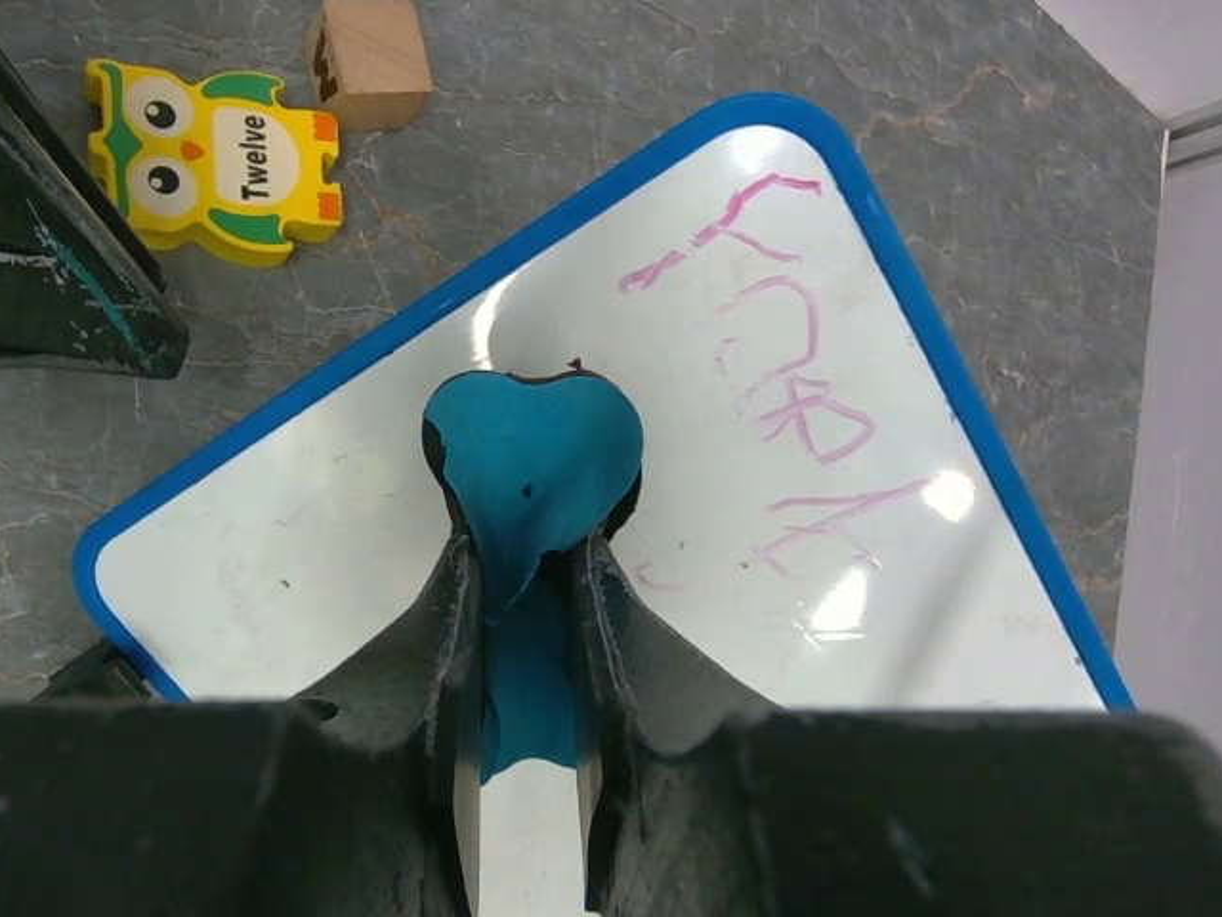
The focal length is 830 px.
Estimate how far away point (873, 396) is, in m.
0.166
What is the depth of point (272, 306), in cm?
26.2
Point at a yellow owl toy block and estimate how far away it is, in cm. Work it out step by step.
Pixel: (210, 161)
Opposite edges: (91, 155), (325, 174)
Apparent size = √((325 - 91)² + (174 - 155)²) = 235 px
Physical size ≈ 6.4 cm
Distance from the camera = focal length · physical size / apparent size = 830 · 6.4 / 235 = 22.6 cm
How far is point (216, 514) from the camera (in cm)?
19.7
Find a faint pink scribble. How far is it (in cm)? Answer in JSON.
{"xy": [716, 230], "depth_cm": 15.9}
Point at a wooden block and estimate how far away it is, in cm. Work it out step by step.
Pixel: (369, 56)
Opposite edges: (310, 64), (428, 64)
Apparent size = 428 - 310 = 118 px
Physical size ≈ 3.8 cm
Distance from the camera = focal length · physical size / apparent size = 830 · 3.8 / 118 = 26.7 cm
